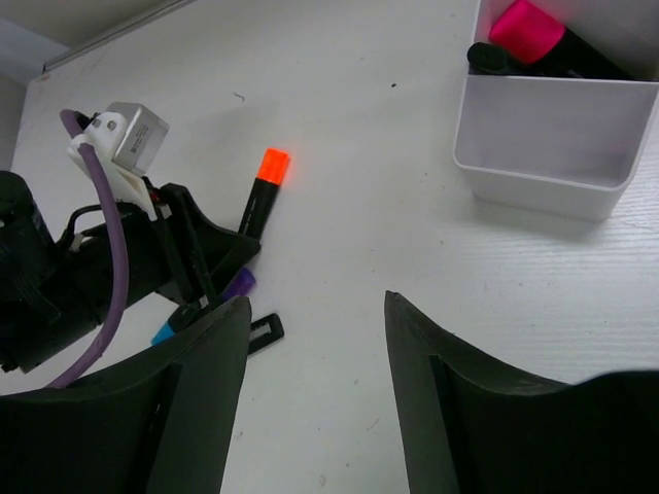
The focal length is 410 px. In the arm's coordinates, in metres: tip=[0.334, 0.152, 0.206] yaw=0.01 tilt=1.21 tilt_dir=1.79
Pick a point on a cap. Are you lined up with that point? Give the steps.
Cap: pixel (525, 30)
Spot straight below the gripper: (444, 335)
Offset right in the picture ≈ 0.086 m
Offset up in the picture ≈ 0.160 m
Picture right, in the arm's axes = (cos(yaw), sin(yaw)) = (cos(0.01), sin(0.01)) = (1.000, 0.010)
Picture up, in the arm's axes = (-sin(yaw), cos(yaw)) = (-0.010, 1.000)
Move = offset right × picture right + offset up × picture up = 0.086 × (1.000, 0.010) + 0.160 × (-0.010, 1.000) = (0.084, 0.161) m
New position = tip + move = (0.334, 0.152) + (0.084, 0.161) = (0.418, 0.313) m
Length of the move = √(0.084² + 0.161²) = 0.182 m
Lined up (within 0.02 m)? 0.182 ≥ 0.02, so no
